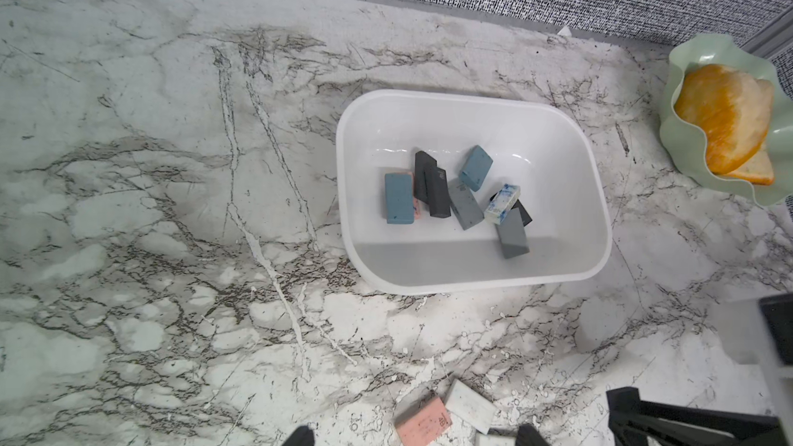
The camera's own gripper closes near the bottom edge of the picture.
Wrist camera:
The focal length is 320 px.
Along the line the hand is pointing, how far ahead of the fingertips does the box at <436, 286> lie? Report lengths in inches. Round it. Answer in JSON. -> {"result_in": 5}
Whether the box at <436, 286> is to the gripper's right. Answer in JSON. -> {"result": true}
